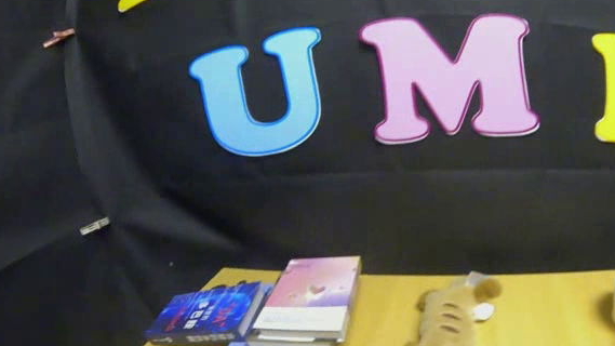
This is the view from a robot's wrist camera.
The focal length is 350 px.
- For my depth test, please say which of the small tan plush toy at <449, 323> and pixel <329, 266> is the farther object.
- My answer is pixel <329, 266>.
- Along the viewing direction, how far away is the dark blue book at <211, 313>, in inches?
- Around 25.8 inches.
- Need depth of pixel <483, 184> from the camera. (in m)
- Approximately 0.708 metres.
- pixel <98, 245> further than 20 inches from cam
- Yep
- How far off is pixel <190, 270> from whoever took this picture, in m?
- About 1.058 metres.
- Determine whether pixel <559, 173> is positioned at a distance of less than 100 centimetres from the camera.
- Yep
